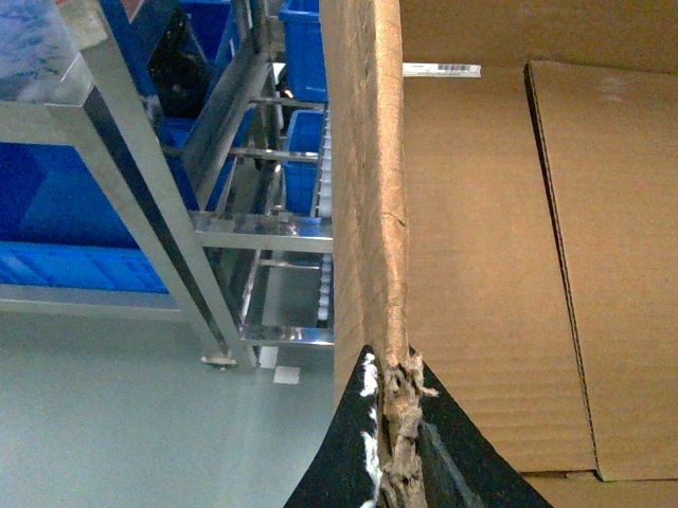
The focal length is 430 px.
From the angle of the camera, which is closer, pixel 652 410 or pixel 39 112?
pixel 652 410

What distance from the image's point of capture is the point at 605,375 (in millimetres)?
260

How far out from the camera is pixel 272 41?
1.116m

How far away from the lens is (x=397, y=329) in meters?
0.083

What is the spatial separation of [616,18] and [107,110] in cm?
48.5

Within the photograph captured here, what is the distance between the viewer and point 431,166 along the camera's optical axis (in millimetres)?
296

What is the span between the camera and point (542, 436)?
24.8cm

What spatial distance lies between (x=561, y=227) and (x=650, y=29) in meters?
0.153

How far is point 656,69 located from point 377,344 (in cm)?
36.8

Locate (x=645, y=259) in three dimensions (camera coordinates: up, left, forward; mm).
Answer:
(3, -198, 284)

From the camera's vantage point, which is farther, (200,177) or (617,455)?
(200,177)

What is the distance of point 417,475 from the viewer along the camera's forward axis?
0.078 meters

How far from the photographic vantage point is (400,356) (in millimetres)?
82

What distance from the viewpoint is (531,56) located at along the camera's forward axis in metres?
0.313

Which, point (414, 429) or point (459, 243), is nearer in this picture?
point (414, 429)

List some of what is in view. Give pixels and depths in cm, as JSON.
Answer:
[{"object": "box", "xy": [477, 243], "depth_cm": 28.1}, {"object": "white label", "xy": [440, 71], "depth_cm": 31.6}]

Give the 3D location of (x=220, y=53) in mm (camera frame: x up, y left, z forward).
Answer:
(518, 315, 1038)

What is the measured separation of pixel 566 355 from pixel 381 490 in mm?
227
